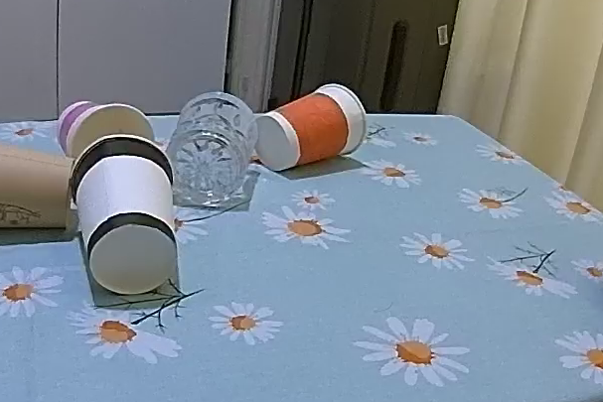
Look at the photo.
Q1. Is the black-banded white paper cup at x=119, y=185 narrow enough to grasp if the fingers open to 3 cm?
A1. No.

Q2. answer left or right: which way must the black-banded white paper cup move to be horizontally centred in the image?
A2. Right.

